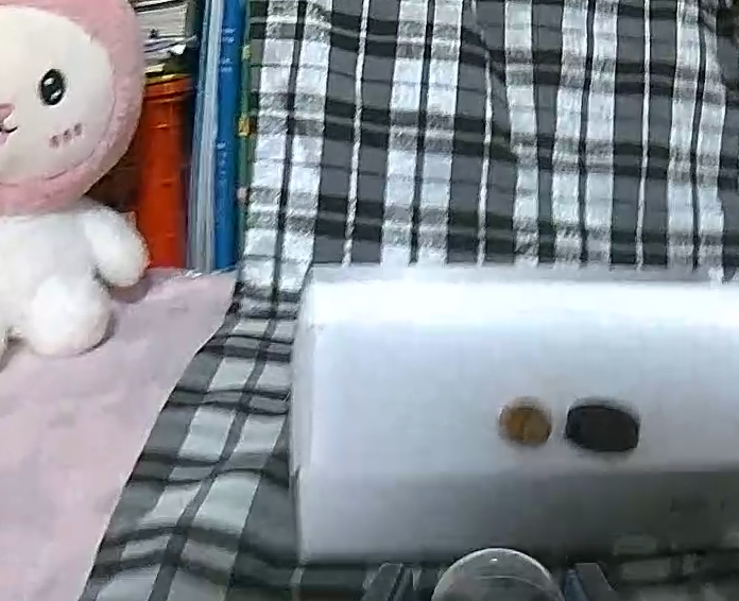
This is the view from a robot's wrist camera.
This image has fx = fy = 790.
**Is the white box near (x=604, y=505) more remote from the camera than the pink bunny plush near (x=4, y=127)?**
Nope.

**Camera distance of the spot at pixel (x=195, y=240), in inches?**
That's 22.1 in.

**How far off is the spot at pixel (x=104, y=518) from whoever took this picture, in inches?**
The depth is 11.4 in.

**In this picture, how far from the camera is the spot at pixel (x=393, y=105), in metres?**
Roughly 0.510 m from the viewpoint.

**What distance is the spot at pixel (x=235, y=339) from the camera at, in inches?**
The depth is 17.5 in.

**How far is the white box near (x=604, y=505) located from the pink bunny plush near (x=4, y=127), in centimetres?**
About 34.4 cm, straight-line.

